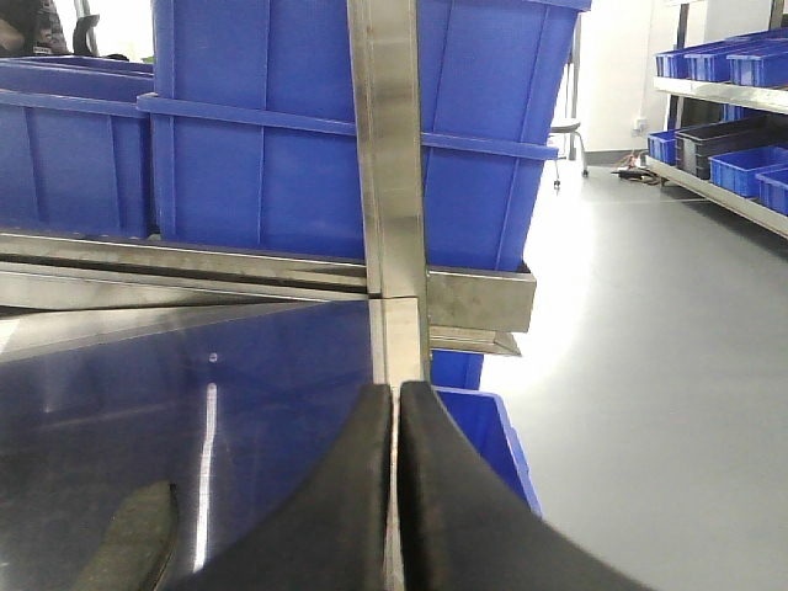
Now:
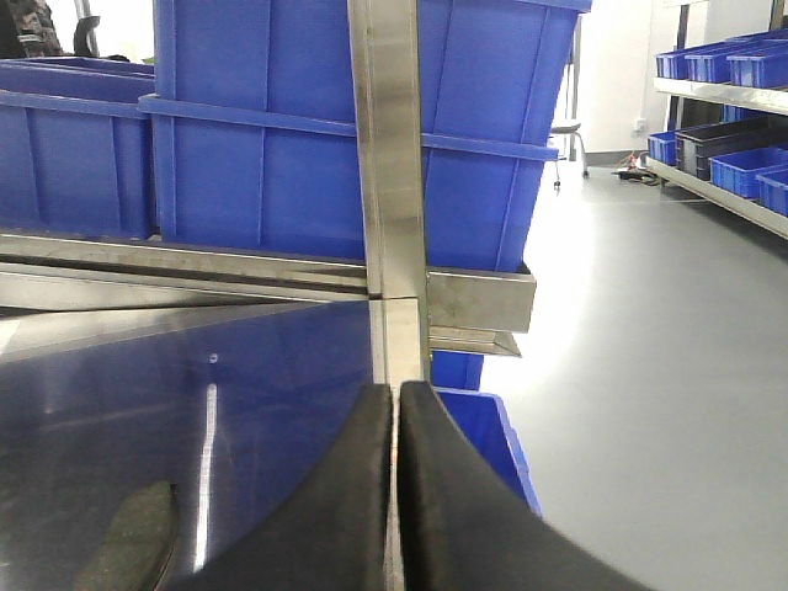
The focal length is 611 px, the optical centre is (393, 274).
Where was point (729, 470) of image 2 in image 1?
[729, 470]
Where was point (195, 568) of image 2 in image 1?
[194, 567]
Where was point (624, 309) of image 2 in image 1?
[624, 308]
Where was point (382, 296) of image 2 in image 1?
[381, 295]
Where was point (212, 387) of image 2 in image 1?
[212, 386]
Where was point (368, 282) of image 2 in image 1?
[368, 281]
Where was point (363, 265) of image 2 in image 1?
[363, 264]
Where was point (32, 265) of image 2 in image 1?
[31, 264]
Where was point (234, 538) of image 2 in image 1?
[234, 538]
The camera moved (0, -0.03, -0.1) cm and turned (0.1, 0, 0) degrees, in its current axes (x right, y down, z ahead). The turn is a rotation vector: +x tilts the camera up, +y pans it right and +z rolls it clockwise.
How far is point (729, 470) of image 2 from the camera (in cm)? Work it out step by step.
Same point in image 1: (729, 470)
Lens distortion: small
Corrected for the turn = (729, 470) rotated by (-0.1, 0, 0) degrees = (729, 471)
Disparity in y = 471 − 470 = 1 px, too small to triangulate
Depth by eye ≈ 165.6 cm
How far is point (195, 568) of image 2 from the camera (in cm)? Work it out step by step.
Same point in image 1: (194, 567)
Lens distortion: small
Corrected for the turn = (194, 567) rotated by (-0.1, 0, 0) degrees = (194, 568)
Disparity in x = 194 − 195 = -1 px, too small to triangulate
Depth by eye ≈ 32.6 cm
